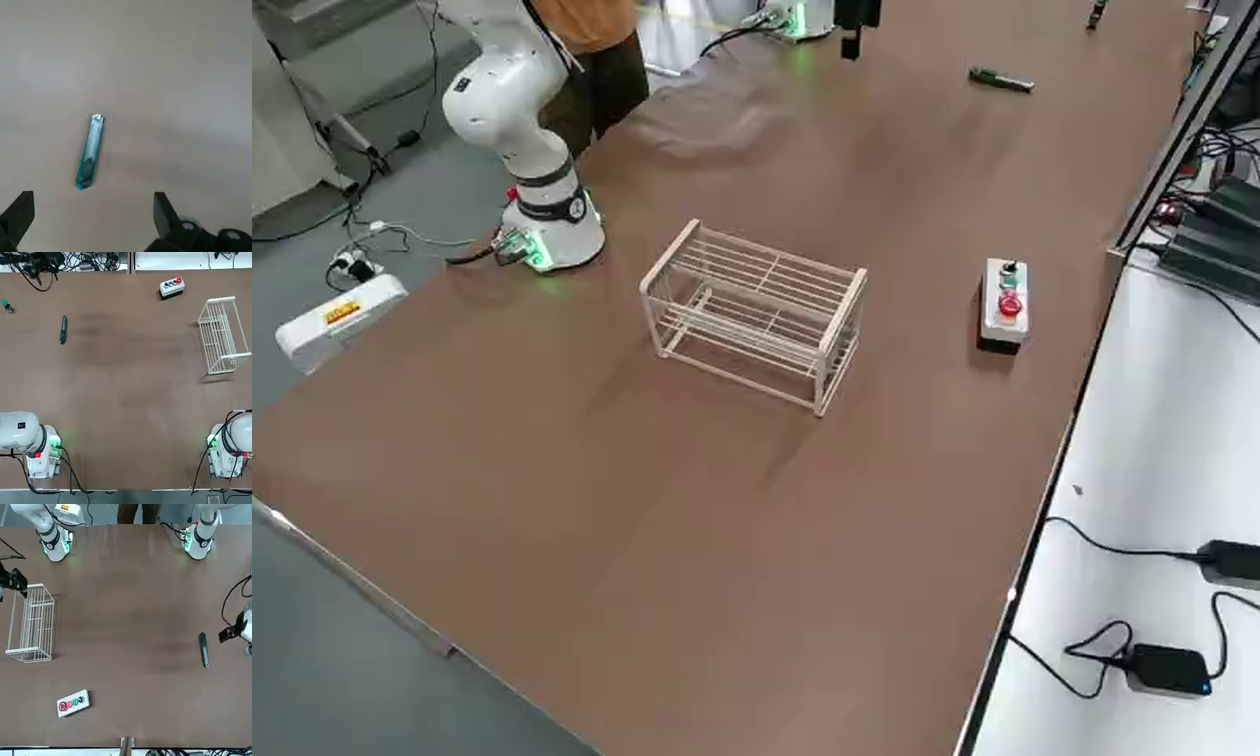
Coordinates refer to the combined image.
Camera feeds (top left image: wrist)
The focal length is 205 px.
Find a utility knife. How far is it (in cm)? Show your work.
Location: (89, 152)
Endpoints: (82, 189), (100, 114)
Apparent span = √((100 − 82)² + (189 − 114)²) = 77 px
Actual span ≈ 17.3 cm
Depth = focal length × actual span / apparent span = 205 × 17.3 / 77 = 46.1 cm
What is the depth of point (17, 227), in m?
0.114
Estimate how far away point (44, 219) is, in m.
0.464
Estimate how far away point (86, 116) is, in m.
0.433
